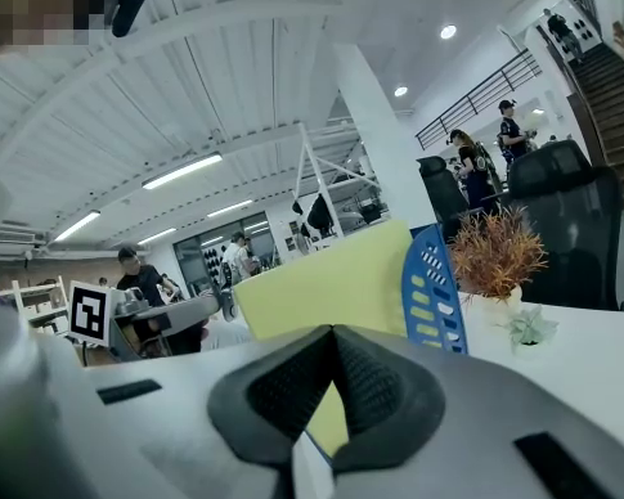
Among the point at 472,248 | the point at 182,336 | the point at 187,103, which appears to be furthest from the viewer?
the point at 187,103

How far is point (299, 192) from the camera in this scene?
289.1cm

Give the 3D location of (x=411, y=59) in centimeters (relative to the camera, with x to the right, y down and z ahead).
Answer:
(285.0, -567.4, 372.9)

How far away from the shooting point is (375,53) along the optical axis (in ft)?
10.920

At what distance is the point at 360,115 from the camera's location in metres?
1.280

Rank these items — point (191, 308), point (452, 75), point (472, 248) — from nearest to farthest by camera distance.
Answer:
point (191, 308), point (472, 248), point (452, 75)

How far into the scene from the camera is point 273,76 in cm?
162.7

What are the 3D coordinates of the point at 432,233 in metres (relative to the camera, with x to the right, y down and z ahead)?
(0.157, -0.018, 0.223)

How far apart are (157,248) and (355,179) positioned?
18.174 ft

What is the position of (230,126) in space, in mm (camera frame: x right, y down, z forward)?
(-1144, -1622, 2254)

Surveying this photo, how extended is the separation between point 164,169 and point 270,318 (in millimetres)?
3419

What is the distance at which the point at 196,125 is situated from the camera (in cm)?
196.4

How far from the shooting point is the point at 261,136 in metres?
2.621

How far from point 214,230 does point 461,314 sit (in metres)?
5.478

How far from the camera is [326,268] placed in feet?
0.654

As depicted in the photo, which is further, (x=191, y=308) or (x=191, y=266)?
(x=191, y=266)

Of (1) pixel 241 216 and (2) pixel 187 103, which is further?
(1) pixel 241 216

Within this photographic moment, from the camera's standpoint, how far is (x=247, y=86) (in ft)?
5.467

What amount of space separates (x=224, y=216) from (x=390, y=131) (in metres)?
4.605

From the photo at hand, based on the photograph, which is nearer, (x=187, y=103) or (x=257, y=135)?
(x=187, y=103)

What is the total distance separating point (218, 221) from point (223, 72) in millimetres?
3891

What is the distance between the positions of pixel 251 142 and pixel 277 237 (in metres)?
2.736

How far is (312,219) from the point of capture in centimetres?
184.6
